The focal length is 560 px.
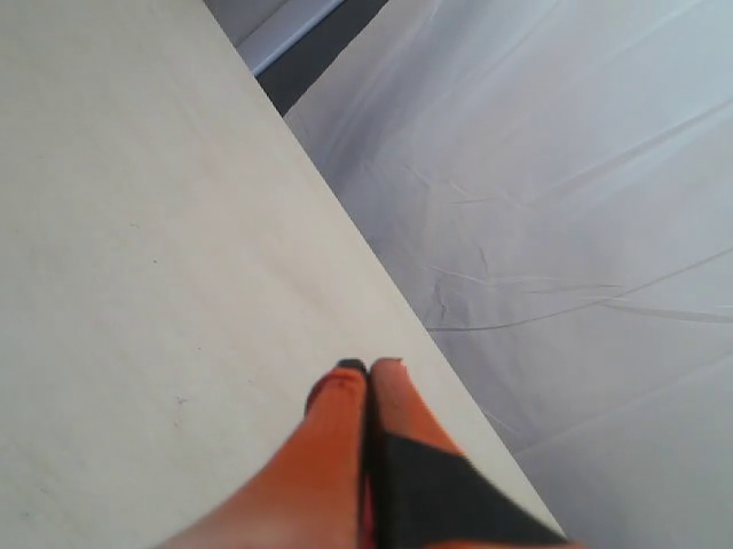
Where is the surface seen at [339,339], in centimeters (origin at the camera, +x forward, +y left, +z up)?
(52.3, 2.3, -8.4)

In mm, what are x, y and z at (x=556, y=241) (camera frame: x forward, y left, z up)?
(791, -268, 10)

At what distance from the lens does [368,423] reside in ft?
0.321

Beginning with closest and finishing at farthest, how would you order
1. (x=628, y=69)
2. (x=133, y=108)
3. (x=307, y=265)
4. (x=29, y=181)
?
(x=29, y=181) → (x=133, y=108) → (x=307, y=265) → (x=628, y=69)

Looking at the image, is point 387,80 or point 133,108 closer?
point 133,108

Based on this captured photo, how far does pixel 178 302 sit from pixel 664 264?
0.646 metres

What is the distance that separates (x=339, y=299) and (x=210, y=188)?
171 millimetres

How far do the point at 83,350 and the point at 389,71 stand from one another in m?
0.648

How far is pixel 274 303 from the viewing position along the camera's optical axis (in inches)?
18.34

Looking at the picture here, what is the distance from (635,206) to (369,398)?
0.748 metres

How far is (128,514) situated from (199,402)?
8.1 centimetres

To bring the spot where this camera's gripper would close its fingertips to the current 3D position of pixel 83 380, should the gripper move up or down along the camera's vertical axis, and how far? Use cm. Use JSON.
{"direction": "down", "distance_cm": 3.5}

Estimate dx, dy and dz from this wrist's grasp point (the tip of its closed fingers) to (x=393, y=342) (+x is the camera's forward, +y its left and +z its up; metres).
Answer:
(0.500, -0.030, -0.071)

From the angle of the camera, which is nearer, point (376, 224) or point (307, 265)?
point (307, 265)

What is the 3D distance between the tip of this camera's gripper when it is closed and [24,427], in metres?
0.210

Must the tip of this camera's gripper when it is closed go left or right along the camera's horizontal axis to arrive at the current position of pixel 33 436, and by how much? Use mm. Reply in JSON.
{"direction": "left", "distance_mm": 150}

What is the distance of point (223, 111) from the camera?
1.899 feet

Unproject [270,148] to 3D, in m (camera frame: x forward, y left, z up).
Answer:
(0.627, 0.104, 0.113)

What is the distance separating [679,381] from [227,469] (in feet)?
2.232

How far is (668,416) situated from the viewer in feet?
2.601

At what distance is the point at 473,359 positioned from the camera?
0.864 m

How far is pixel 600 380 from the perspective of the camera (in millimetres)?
811

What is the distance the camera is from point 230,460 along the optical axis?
1.114 feet

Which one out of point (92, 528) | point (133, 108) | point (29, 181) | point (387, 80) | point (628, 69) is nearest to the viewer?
point (92, 528)

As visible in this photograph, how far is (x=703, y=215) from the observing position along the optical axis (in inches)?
28.69

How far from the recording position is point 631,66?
715 millimetres
